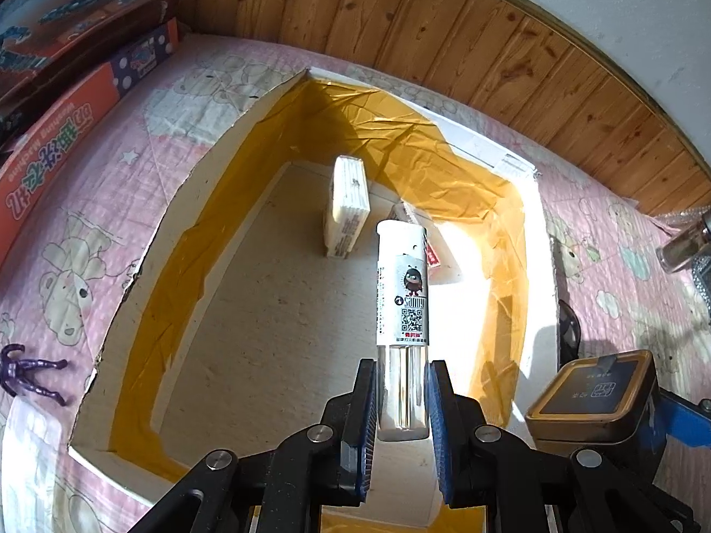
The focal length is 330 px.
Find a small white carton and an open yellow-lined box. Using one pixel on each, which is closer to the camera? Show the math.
Small white carton: at (346, 207), depth ≈ 23.5 cm
Open yellow-lined box: at (134, 304), depth ≈ 12.0 cm
Compare the depths: 12.0 < 23.5
Closer to the camera: open yellow-lined box
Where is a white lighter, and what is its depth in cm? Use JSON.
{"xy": [404, 277], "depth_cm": 11.9}
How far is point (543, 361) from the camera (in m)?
0.18
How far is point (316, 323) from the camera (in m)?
0.26
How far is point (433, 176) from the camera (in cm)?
30.9
